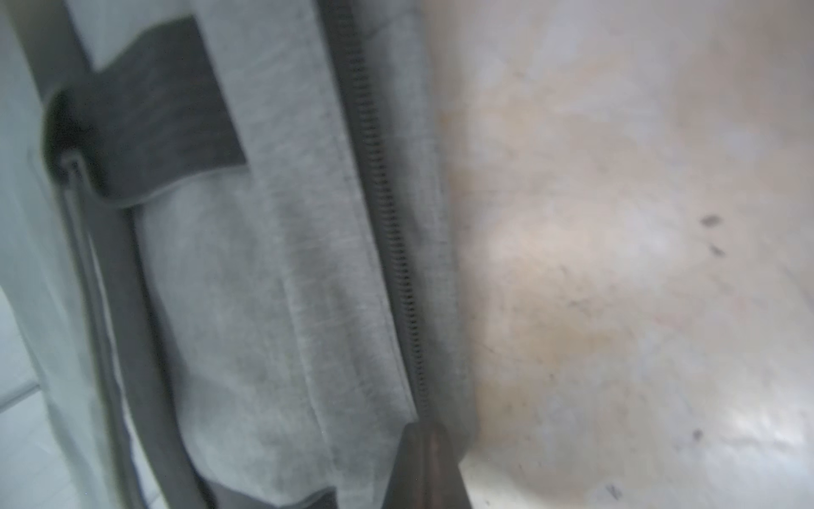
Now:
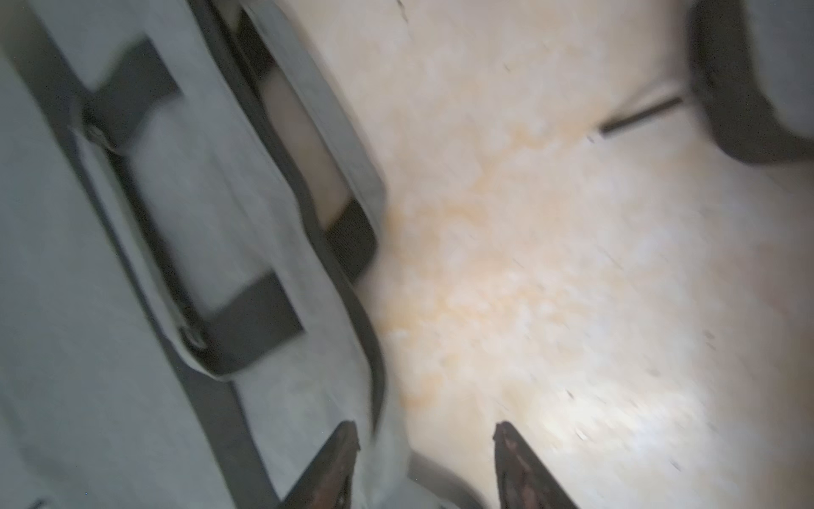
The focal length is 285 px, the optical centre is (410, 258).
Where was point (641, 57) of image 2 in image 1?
out of view
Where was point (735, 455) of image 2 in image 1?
out of view
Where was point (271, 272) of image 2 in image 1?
moved
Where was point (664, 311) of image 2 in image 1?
[598, 157]
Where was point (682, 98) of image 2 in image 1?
out of view
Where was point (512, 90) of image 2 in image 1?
out of view
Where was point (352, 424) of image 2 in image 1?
moved
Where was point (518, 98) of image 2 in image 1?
out of view
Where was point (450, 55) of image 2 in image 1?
out of view
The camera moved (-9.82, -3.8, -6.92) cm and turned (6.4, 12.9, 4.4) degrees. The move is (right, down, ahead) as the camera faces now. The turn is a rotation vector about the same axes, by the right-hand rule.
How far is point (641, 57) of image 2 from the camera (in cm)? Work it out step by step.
Same point in image 1: out of view, so can't triangulate
Estimated depth ≈ 12.4 cm
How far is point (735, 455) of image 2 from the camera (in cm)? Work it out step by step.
Same point in image 1: out of view, so can't triangulate
Estimated depth ≈ 13.2 cm
